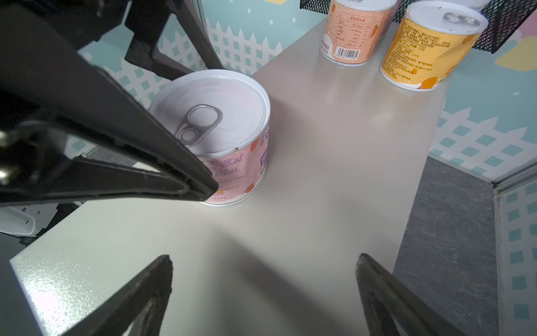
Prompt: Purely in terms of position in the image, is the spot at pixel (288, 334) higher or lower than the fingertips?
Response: lower

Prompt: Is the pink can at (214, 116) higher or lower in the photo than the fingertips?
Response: higher

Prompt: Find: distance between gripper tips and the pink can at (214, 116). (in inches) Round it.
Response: 3

